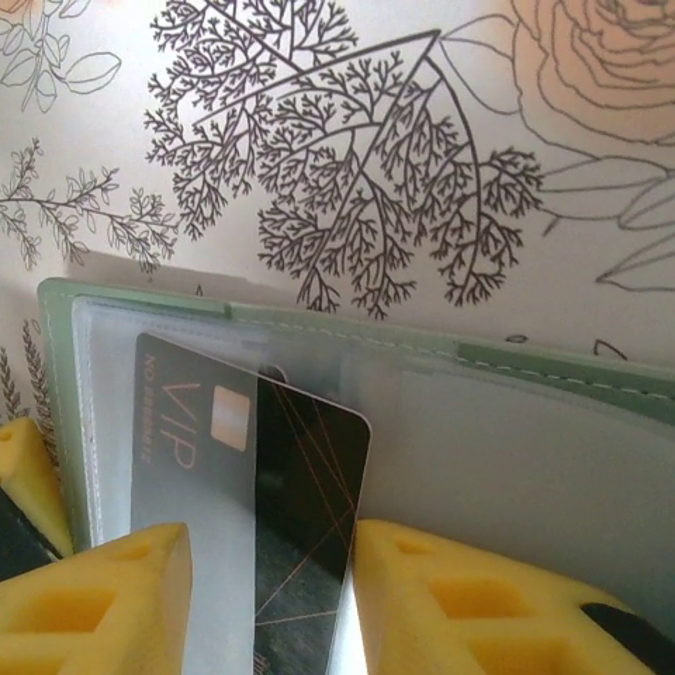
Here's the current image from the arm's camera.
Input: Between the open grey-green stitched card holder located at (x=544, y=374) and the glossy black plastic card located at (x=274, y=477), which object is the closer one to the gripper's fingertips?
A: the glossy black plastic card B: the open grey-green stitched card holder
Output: A
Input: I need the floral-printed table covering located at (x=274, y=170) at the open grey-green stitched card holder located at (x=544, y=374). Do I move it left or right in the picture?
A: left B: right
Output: B
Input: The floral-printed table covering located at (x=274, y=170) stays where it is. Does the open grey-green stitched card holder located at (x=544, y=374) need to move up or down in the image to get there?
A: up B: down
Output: A
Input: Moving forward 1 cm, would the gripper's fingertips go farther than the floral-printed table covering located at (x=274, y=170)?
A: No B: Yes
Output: A
